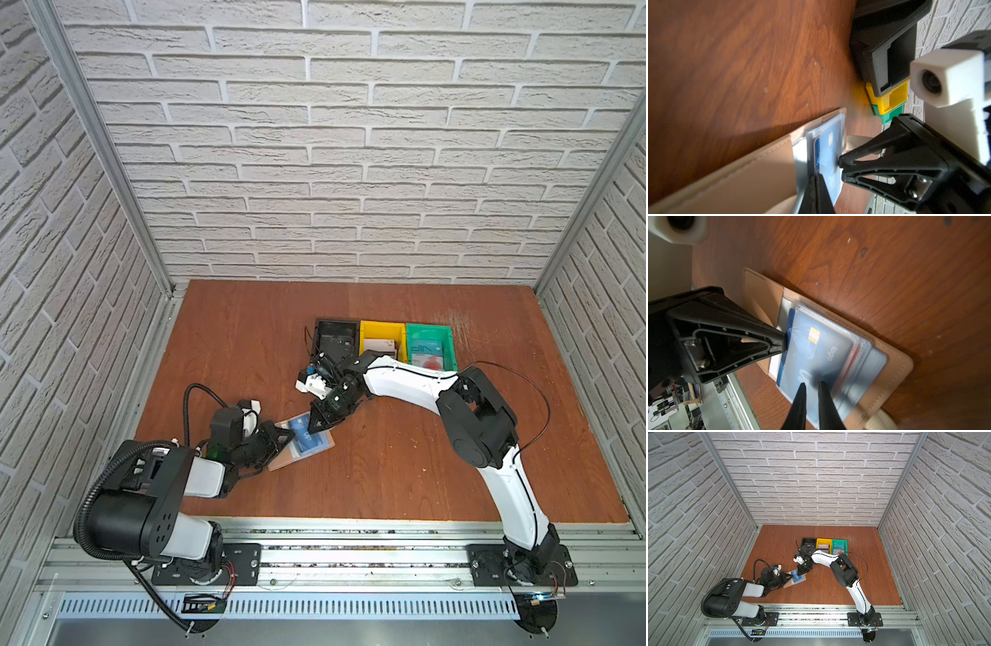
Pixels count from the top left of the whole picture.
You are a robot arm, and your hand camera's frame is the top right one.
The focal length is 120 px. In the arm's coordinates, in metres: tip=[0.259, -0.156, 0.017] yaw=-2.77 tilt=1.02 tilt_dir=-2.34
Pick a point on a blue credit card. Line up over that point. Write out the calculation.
Blue credit card: at (829, 153)
Where the gripper would land: (804, 176)
Error right in the image ≈ 0.030 m
Error up in the image ≈ 0.009 m
Image right, in the arm's axes = (cos(yaw), sin(yaw)) = (cos(-2.77), sin(-2.77)) = (-0.932, -0.363)
Image up, in the arm's axes = (-sin(yaw), cos(yaw)) = (0.363, -0.932)
Move = error right × image right + error up × image up = 0.030 × (-0.932, -0.363) + 0.009 × (0.363, -0.932) = (-0.025, -0.019) m
New position = tip + move = (0.259, -0.156) + (-0.025, -0.019) = (0.234, -0.175) m
Length of the move = √((-0.025)² + (-0.019)²) = 0.031 m
Lined up before the move (within 0.02 m)? 0.031 ≥ 0.02, so no
